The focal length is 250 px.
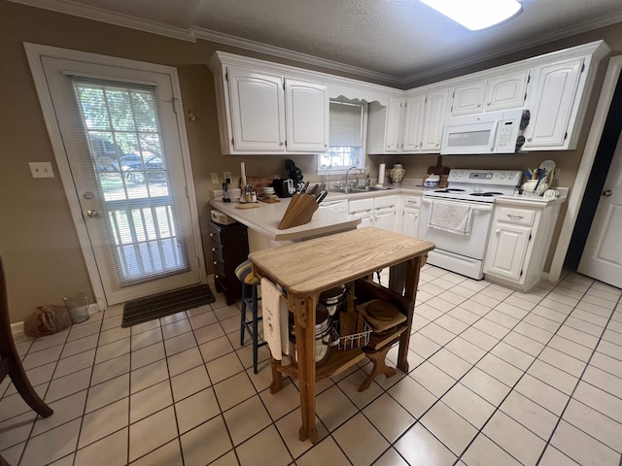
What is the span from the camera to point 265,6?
1931 millimetres

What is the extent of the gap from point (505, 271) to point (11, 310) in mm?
4520

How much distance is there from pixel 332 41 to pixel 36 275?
3.43 m

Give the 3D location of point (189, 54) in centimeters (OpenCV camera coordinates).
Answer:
(-113, -166, 228)

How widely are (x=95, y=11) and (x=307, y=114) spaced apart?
6.07 ft

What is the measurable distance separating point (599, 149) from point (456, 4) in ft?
8.96

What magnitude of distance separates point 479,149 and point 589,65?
0.96m

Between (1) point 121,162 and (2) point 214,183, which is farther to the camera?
(2) point 214,183

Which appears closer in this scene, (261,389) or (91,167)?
(261,389)

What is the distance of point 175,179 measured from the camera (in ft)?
7.97

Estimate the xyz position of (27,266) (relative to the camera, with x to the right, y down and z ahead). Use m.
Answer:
(-2.29, 0.27, 1.98)

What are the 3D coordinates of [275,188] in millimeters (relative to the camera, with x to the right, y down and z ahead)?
(-412, -514, 2854)

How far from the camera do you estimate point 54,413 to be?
1.38 metres

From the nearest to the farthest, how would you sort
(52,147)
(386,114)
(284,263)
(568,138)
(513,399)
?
(284,263) < (513,399) < (52,147) < (568,138) < (386,114)

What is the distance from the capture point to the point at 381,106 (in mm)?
3465

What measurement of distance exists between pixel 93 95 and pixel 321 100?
2074 mm

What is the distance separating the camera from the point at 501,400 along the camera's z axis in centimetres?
142

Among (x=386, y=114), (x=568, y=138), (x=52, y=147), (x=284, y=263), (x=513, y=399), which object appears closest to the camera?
(x=284, y=263)

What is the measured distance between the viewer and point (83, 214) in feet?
6.91

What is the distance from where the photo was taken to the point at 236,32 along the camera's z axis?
91.9 inches

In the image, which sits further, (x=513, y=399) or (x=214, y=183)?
(x=214, y=183)

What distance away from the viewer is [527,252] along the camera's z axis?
2416 millimetres

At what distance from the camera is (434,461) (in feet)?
3.70
